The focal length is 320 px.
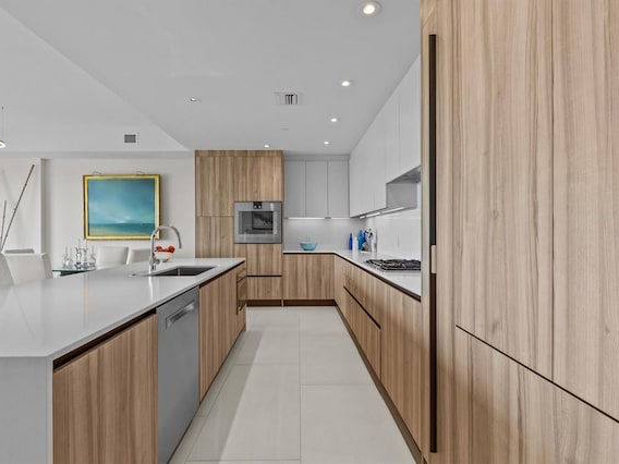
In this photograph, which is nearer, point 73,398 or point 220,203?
point 73,398

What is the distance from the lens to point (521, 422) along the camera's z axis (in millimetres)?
877

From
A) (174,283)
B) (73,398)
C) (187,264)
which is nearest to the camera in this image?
(73,398)

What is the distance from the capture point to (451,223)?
127cm

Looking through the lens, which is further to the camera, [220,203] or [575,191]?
[220,203]

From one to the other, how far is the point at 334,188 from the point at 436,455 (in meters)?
4.47

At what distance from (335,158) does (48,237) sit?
5343 millimetres

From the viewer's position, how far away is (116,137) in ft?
16.7

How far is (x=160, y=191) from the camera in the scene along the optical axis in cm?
560

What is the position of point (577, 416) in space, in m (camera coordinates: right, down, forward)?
(0.59, 0.41, 0.72)

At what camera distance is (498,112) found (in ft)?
3.22

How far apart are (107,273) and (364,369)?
2162 mm

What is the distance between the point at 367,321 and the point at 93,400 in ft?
6.81

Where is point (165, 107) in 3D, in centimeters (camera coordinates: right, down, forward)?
(-150, -130, 322)

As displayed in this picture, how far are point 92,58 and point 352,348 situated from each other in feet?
10.8

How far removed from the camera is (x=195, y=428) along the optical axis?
1.85 m

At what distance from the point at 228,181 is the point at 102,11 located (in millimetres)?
3246

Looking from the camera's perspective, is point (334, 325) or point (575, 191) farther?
point (334, 325)

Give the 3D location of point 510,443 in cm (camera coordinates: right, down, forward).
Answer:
(57, 60, 91)

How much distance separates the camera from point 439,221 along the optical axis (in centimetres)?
137

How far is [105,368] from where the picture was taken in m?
0.99

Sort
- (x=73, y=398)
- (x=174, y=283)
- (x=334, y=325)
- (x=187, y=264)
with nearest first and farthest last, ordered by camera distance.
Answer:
(x=73, y=398) < (x=174, y=283) < (x=187, y=264) < (x=334, y=325)

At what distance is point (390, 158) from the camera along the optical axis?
2942mm
